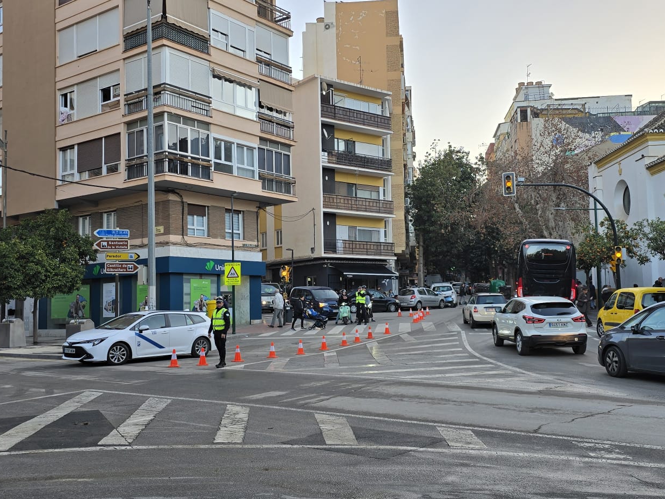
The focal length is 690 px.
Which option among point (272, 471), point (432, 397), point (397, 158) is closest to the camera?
point (272, 471)

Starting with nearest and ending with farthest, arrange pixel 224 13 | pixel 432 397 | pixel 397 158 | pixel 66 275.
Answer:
pixel 432 397 < pixel 66 275 < pixel 224 13 < pixel 397 158

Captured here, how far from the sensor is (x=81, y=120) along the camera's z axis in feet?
109

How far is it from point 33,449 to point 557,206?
4686 centimetres

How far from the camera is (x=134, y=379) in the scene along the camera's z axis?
46.9 ft

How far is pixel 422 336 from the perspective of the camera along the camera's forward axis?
79.8 feet

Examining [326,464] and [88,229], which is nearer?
[326,464]

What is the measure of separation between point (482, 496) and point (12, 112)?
36904 mm

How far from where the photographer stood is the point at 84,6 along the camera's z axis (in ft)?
109

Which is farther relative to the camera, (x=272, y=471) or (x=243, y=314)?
(x=243, y=314)

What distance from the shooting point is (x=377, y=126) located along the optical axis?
53.1 metres

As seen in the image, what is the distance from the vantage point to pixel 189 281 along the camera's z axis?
32140 millimetres

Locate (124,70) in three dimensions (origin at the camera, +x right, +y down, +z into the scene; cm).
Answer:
(-937, -807, 3146)

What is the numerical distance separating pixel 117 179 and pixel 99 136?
247 cm

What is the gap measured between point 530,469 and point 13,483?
4.62 meters

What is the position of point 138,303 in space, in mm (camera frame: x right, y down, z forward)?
(-8846, 2464, 31923)

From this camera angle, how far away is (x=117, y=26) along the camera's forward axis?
105 feet

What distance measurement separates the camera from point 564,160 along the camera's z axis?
4852cm

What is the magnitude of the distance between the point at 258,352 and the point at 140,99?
602 inches

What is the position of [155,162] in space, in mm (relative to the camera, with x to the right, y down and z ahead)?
(-7787, -3811, 30642)

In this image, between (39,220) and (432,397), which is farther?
(39,220)

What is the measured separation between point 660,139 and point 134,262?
3064 cm

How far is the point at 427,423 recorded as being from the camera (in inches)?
342
